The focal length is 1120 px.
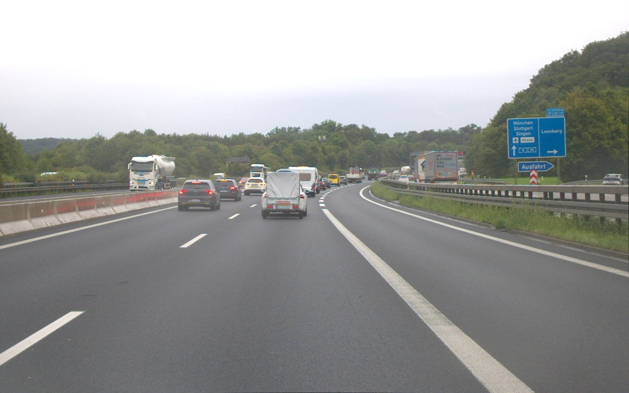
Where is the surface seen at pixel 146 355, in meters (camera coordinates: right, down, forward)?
(-1.42, 1.39, 9.65)

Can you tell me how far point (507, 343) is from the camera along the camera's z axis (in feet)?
34.6

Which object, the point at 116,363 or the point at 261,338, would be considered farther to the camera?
the point at 261,338

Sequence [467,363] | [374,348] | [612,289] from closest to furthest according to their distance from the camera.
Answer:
[467,363] → [374,348] → [612,289]

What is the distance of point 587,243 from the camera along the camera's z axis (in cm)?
2570

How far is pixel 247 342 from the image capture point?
1040 cm

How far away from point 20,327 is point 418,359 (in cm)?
425

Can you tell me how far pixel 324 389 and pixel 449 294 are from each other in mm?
6823

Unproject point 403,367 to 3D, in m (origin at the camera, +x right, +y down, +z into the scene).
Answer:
(0.75, 1.43, 9.21)

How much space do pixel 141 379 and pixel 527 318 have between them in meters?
5.36

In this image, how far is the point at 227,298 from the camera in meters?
14.3

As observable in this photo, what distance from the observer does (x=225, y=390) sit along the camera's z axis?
26.5ft

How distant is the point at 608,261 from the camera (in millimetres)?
20651

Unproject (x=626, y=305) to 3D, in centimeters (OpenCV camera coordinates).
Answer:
(387, 138, 1383)

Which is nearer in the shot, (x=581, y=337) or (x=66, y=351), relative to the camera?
(x=66, y=351)

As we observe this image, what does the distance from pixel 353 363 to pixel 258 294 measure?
5.69 meters

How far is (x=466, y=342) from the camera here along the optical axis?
10.5 m

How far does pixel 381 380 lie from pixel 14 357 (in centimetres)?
319

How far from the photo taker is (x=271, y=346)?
404 inches

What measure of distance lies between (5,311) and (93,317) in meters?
1.19

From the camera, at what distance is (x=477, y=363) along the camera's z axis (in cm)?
926

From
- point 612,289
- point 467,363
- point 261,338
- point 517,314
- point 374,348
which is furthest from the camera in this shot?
point 612,289

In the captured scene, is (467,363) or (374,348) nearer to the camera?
(467,363)
